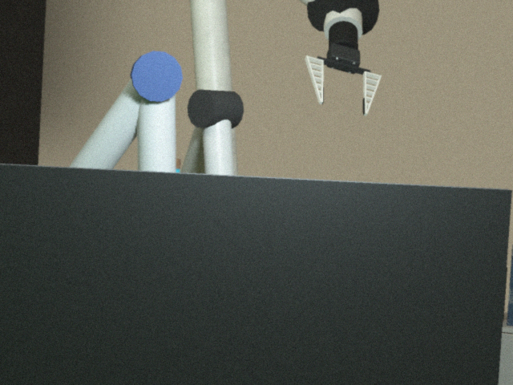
Seen from the camera, pixel x=294, y=190 lies at a depth of 6.4 feet.
The distance from the camera to pixel x=195, y=62 is 9.9 feet.
The camera sees pixel x=329, y=44 at a depth of 9.3 feet.
Of pixel x=198, y=70 and pixel x=38, y=114, the camera is closer to pixel x=198, y=70.
Looking through the camera, pixel x=208, y=82 is about 9.8 feet away.
